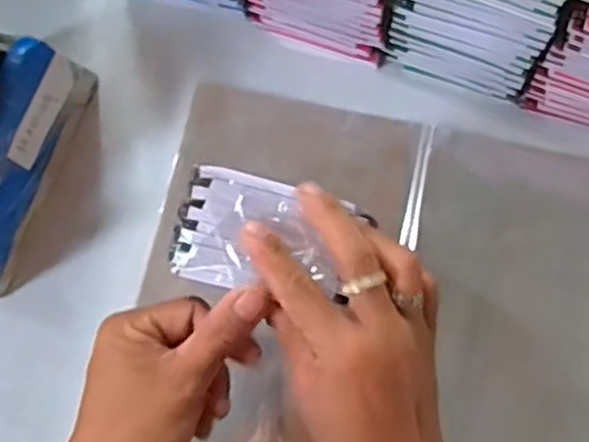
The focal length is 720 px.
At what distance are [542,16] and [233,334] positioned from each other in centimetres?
22.7

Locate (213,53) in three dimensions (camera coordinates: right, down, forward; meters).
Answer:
(-0.057, -0.121, 0.515)

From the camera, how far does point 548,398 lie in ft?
1.550

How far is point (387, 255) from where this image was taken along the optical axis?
33.5 centimetres

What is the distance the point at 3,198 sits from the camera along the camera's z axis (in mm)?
469

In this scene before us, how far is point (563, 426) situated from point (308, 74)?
291mm

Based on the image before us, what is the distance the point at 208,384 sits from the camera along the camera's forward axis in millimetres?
352

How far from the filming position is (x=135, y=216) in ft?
1.663

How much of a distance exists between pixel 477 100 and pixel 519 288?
13.3 cm

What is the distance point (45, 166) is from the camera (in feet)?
1.627

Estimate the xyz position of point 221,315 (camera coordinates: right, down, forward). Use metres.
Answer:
(-0.032, 0.043, 0.354)

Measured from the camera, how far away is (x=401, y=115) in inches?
19.87

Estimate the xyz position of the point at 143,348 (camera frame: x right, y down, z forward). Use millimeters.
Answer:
(-68, 57, 357)

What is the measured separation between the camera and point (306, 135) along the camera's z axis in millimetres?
509

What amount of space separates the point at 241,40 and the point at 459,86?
0.523 feet

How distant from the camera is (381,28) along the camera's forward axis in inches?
17.86

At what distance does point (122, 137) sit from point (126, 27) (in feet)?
0.267
